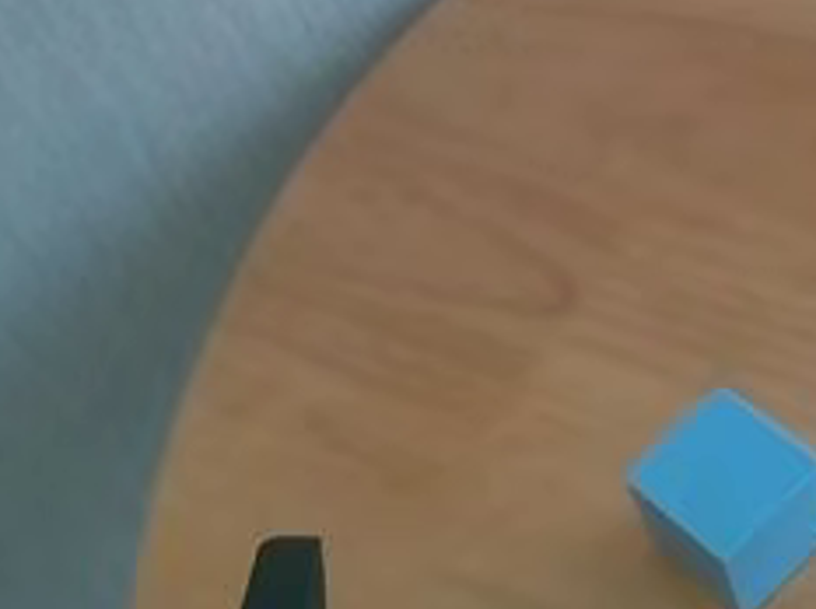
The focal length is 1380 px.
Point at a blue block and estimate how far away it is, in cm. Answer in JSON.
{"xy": [733, 498], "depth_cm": 28.4}
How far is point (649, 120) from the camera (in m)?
0.404
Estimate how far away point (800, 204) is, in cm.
36.8
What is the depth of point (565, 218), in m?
0.388
